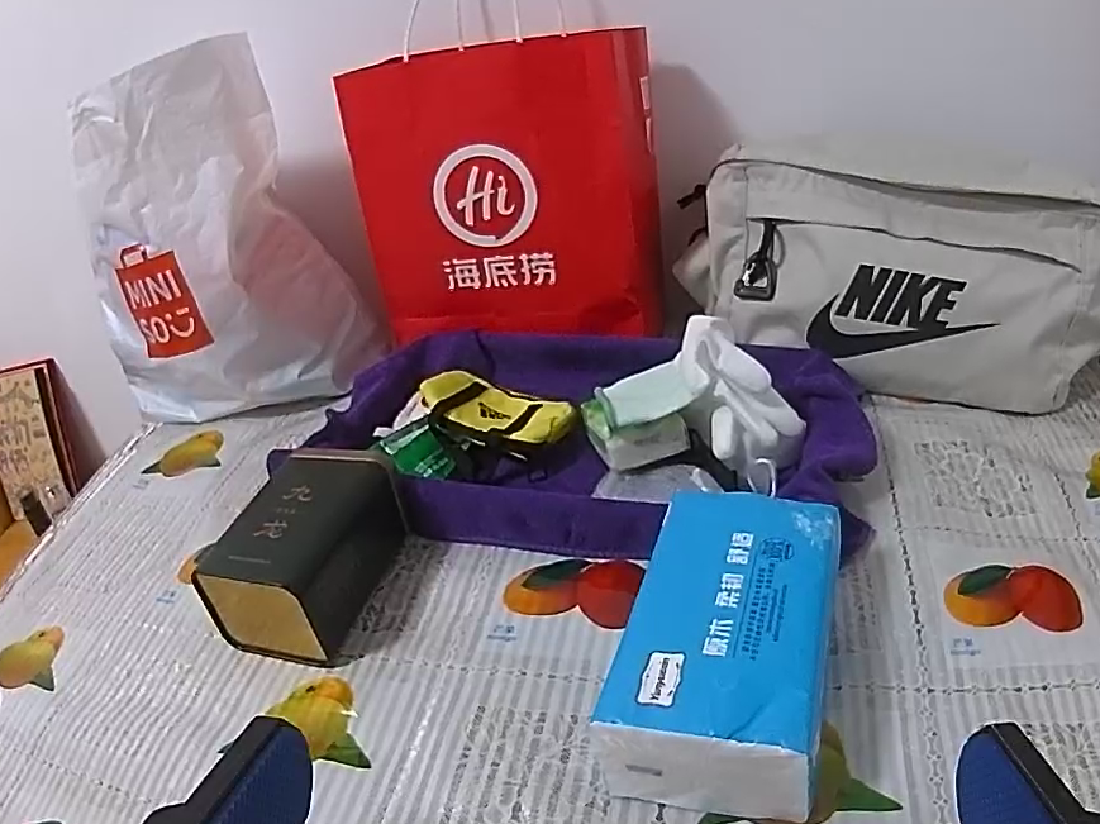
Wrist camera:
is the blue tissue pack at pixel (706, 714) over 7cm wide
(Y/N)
Y
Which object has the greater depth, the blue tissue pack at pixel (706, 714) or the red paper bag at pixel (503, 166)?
The red paper bag
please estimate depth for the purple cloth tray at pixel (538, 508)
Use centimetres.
About 45.1cm
